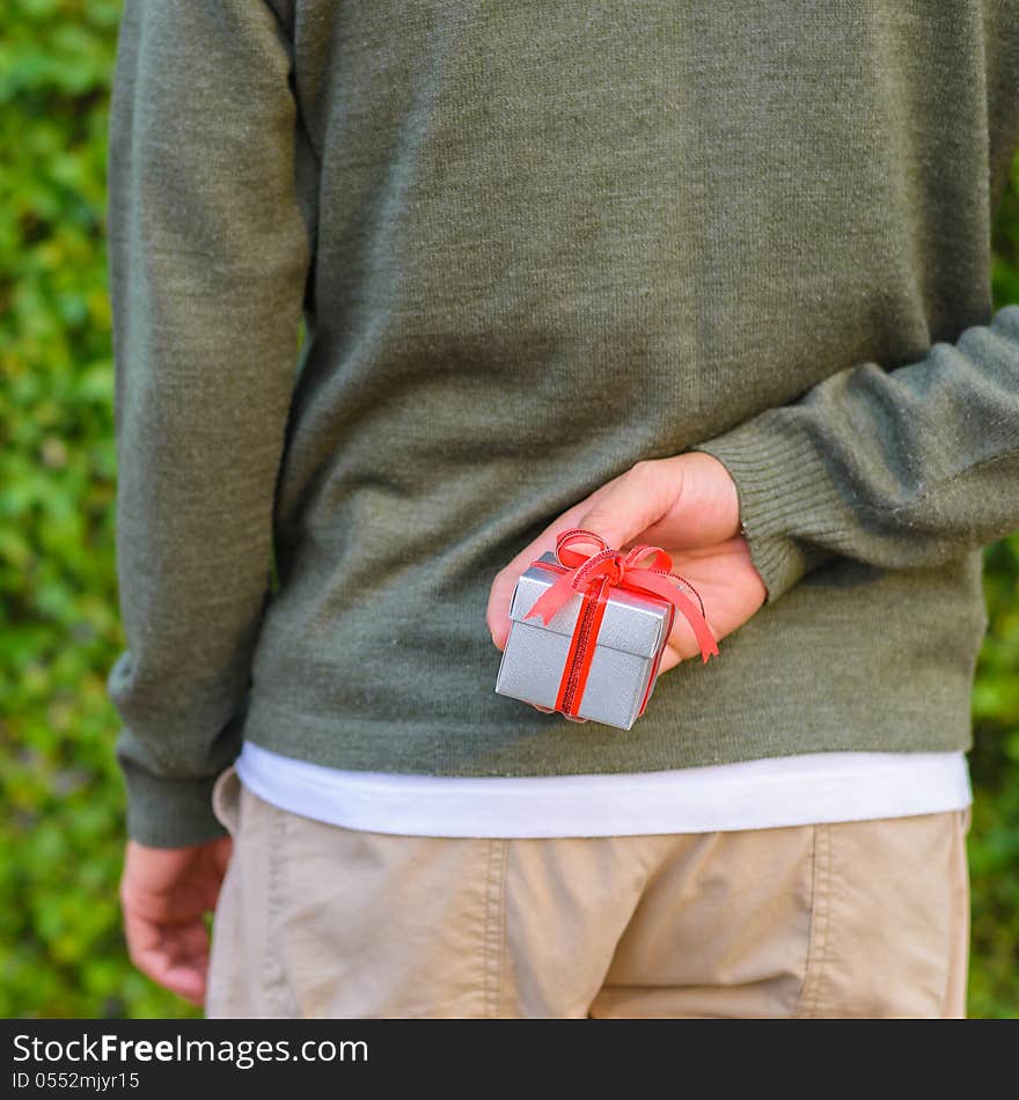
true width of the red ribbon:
8.1 centimetres
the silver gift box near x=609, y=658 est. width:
6.6 centimetres
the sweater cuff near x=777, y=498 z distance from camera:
84.5 centimetres
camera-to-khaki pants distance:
85.3 centimetres
